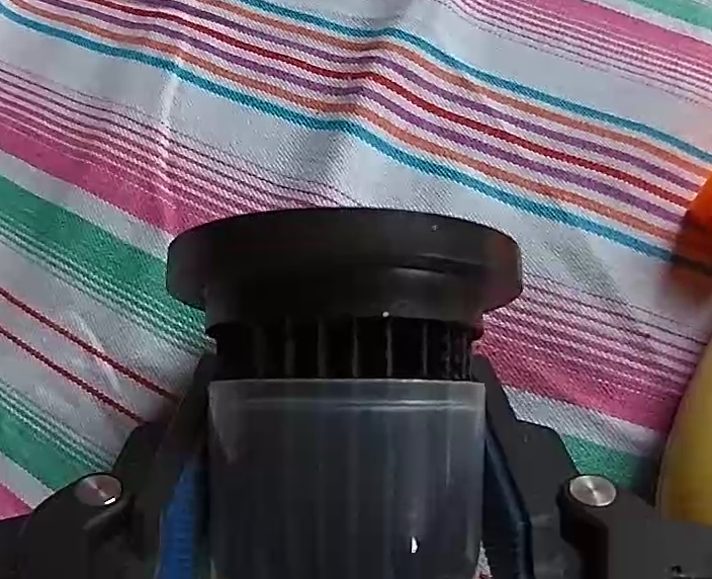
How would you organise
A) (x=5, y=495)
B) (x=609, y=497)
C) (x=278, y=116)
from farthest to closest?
(x=278, y=116)
(x=5, y=495)
(x=609, y=497)

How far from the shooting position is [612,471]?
4.47 inches

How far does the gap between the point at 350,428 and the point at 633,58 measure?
12.7 cm

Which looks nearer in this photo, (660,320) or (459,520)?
(459,520)

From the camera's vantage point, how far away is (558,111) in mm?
141

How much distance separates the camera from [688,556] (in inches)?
2.78

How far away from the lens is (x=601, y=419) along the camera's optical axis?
11.7cm

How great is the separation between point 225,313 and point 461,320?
34 millimetres

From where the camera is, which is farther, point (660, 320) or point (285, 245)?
point (660, 320)

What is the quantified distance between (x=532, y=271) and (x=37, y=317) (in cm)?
11.0

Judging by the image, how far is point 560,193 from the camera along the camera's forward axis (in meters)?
0.135

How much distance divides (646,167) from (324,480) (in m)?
0.107

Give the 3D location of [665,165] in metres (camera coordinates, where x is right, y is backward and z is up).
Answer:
(0.075, -0.135, 0.028)

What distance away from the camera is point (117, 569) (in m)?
0.069

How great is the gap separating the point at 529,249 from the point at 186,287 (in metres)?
0.074

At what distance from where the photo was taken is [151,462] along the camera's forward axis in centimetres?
8.7

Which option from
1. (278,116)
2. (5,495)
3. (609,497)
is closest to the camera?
(609,497)

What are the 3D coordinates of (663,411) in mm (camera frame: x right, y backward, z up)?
(64, -117, -27)

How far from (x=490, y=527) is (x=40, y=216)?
0.121 metres

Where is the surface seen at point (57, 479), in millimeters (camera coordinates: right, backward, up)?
(-62, -117, -42)

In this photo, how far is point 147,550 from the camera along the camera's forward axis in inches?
2.82

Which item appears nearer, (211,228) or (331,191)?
(211,228)

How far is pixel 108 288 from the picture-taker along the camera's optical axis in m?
0.131
